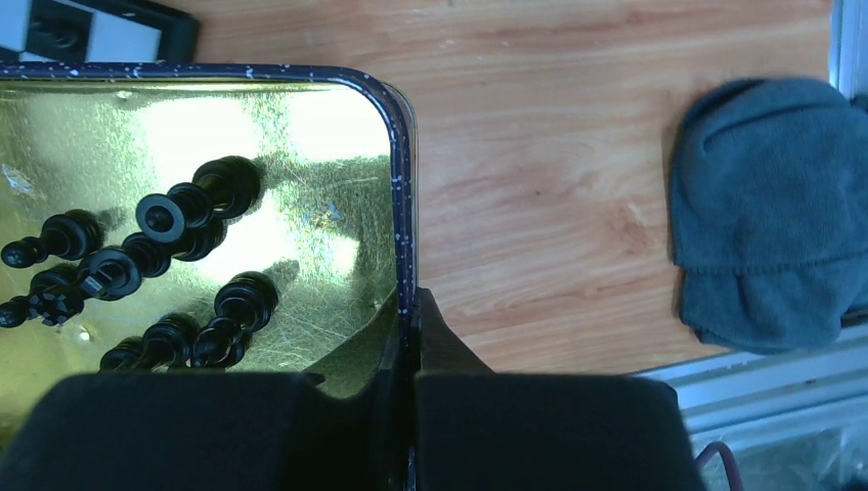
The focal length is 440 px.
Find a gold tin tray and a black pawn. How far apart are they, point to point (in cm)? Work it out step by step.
Gold tin tray: pixel (103, 140), depth ≈ 13.6 cm
Black pawn: pixel (221, 193), depth ≈ 13.2 cm
Difference across the image ≈ 4.2 cm
Depth difference = 13.6 − 13.2 = 0.4 cm
Distance = √(difference across the image² + depth difference²) = √(4.2² + 0.4²) = 4.2 cm
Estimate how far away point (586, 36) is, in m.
0.288
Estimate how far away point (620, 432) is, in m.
0.031
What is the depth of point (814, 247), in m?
0.288
